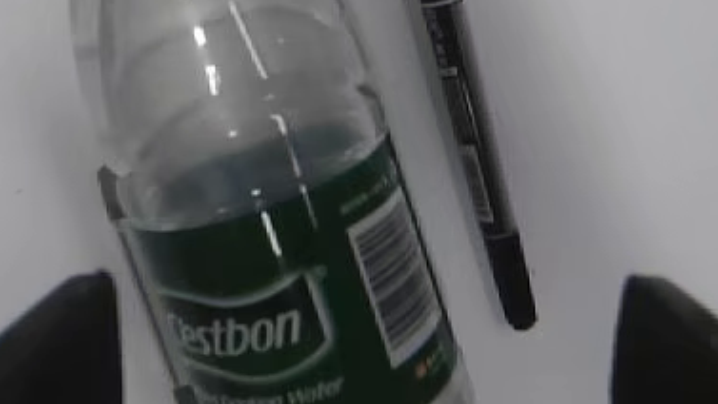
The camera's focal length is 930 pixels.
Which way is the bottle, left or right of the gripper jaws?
Left
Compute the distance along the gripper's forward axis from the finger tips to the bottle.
Roughly 6.3 cm
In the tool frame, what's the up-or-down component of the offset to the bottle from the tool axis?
Up: 1.0 cm
